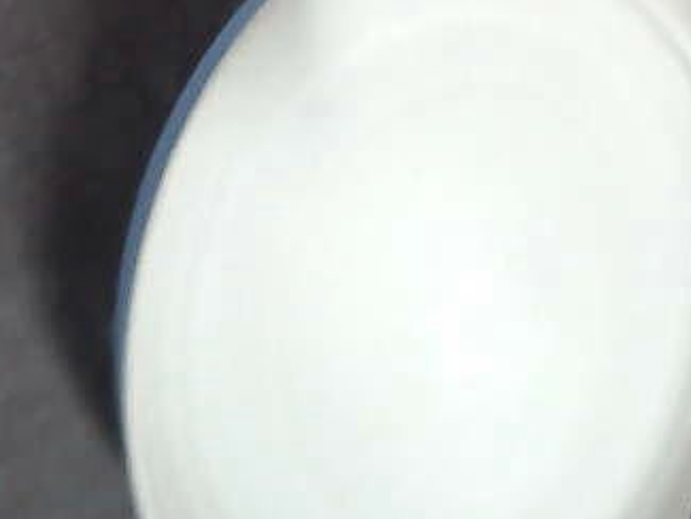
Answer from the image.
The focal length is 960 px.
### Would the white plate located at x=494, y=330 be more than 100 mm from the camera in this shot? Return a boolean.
True

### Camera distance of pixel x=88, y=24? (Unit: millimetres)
192 mm.

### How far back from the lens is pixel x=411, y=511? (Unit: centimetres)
The camera is 24.4 cm from pixel x=411, y=511.

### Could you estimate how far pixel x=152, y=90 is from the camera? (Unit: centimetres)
It's roughly 20.1 cm from the lens.

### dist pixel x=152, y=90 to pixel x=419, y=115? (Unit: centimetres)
Around 6.1 cm.

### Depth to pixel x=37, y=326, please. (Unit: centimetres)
Roughly 19.9 cm from the viewpoint.

